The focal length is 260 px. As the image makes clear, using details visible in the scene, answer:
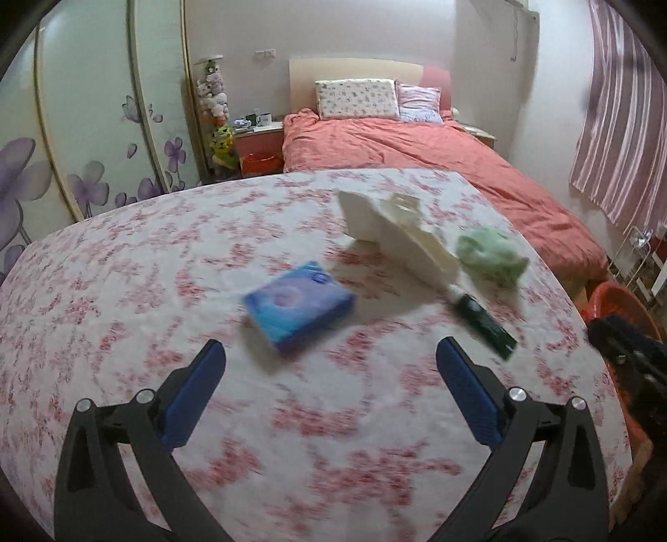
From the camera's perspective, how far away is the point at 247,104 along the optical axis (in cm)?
173.8

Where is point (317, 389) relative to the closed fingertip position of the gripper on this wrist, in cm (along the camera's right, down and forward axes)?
(-0.9, 4.2, 2.6)

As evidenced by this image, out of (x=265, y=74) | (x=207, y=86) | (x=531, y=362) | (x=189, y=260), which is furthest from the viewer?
(x=265, y=74)

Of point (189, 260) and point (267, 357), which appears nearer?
point (267, 357)

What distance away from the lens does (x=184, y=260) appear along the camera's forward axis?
0.807ft

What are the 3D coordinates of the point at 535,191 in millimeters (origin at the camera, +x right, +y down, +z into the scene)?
(1071, -424, 978)

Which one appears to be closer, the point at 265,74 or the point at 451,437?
the point at 451,437

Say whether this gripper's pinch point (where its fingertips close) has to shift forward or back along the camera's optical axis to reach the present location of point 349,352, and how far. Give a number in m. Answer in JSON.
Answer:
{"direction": "forward", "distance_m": 0.045}

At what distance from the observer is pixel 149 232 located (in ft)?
0.94

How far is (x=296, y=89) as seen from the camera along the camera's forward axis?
5.461 ft

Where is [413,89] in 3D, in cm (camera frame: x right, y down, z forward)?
(69.3, -154.8, 168.9)

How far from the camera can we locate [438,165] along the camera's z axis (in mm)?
1104

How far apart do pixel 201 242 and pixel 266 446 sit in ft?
0.75

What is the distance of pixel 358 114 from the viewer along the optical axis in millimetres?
1684

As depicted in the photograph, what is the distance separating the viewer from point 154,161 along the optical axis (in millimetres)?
1198

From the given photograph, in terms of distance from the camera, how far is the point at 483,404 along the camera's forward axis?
0.214ft

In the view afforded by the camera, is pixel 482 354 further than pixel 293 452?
Yes

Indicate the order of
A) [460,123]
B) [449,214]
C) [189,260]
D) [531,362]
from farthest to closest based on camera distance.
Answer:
[460,123] > [449,214] > [189,260] > [531,362]

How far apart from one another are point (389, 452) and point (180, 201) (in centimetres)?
41.2

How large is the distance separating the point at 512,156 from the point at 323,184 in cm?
315.6

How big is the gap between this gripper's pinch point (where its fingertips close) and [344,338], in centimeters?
5.7

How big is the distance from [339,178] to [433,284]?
0.24 metres

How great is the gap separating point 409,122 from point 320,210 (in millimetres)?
1879

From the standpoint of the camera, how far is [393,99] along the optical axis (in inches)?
66.12

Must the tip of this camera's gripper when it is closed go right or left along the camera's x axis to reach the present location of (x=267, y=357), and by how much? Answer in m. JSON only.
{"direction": "left", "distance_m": 0.046}

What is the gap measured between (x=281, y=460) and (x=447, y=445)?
0.10 m

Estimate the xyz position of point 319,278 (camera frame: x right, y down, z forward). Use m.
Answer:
(-0.009, 0.005, 0.199)
